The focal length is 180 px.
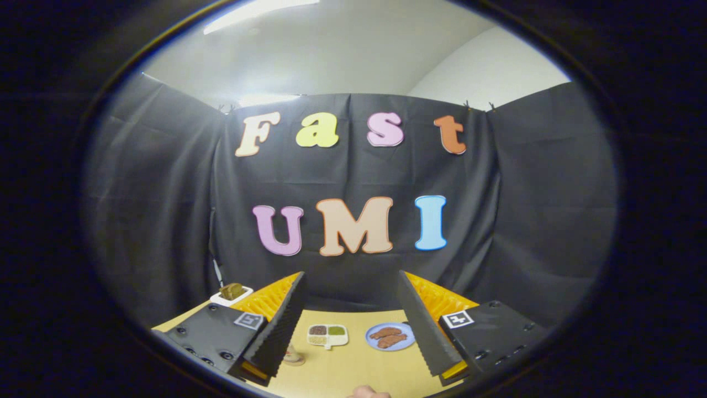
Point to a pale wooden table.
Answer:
(353, 367)

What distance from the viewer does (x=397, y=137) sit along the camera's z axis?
0.884 metres

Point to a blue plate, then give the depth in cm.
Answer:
(390, 337), 49.3 cm

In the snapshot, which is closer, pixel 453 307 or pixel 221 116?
pixel 453 307

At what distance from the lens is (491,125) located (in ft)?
2.901

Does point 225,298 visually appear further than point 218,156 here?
No

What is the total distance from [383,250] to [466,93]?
5.109ft

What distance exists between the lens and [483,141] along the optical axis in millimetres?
889

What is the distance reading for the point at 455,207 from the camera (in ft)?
2.834

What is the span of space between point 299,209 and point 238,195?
43.7cm

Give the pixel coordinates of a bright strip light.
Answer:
[256, 10]

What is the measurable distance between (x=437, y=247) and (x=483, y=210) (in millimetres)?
390

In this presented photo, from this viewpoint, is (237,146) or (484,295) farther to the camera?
(237,146)

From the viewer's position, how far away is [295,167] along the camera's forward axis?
88.8cm

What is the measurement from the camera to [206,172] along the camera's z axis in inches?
35.30

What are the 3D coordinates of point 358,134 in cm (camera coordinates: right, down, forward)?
(0.0, -43.2, 87.9)

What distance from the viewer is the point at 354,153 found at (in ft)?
2.864

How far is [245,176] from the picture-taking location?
0.916 meters

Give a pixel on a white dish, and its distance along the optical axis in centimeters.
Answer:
(231, 296), 50.7 centimeters

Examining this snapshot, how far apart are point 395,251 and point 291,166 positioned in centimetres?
72.8

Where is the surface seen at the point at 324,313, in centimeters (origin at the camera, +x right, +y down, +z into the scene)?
(-16.1, 57.7, 70.0)

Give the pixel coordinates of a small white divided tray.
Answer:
[327, 335]
